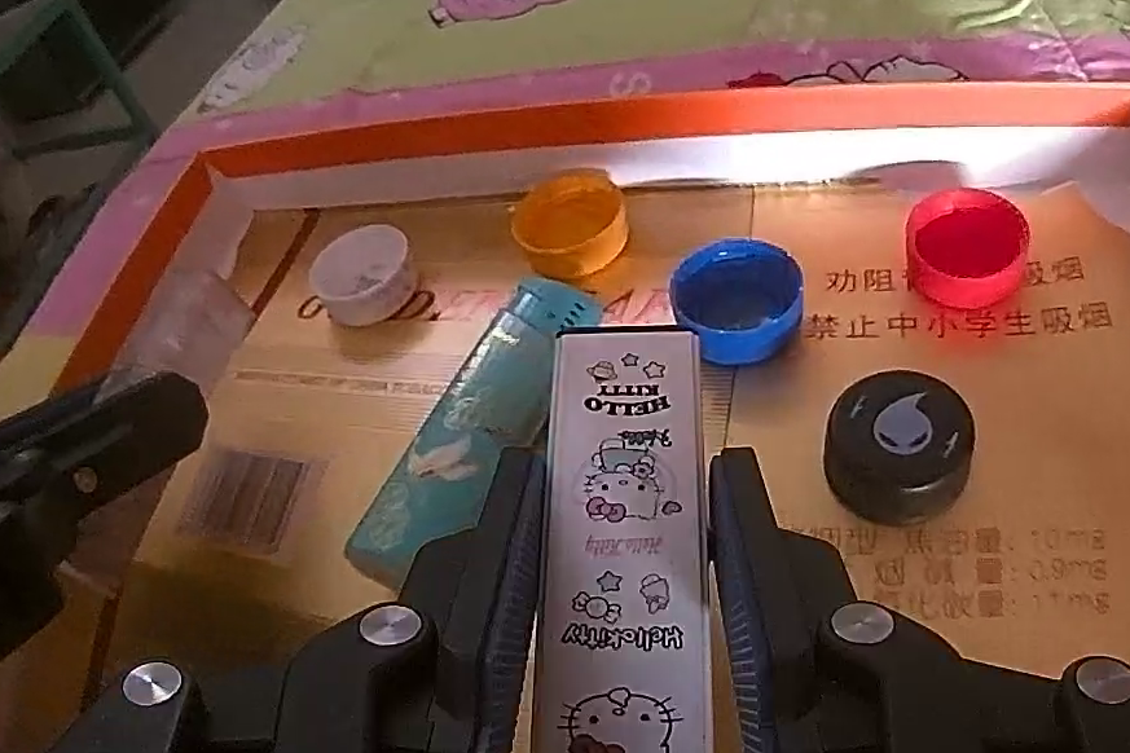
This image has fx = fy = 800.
1. Is the blue cap at (x=738, y=293)'s width under 50 millimetres?
yes
2. If I'm looking through this camera, how far away is the white cap at (x=364, y=274) in millimeters?
From the lens, the white cap at (x=364, y=274) is about 214 millimetres away.
3. Quick one: depth of the black cap at (x=896, y=456) in millimeters?
The distance between the lens and the black cap at (x=896, y=456) is 139 millimetres.
4. Any idea how far the blue cap at (x=738, y=293) is from the red cap at (x=968, y=240) in millimeters?
The blue cap at (x=738, y=293) and the red cap at (x=968, y=240) sit about 58 millimetres from each other.
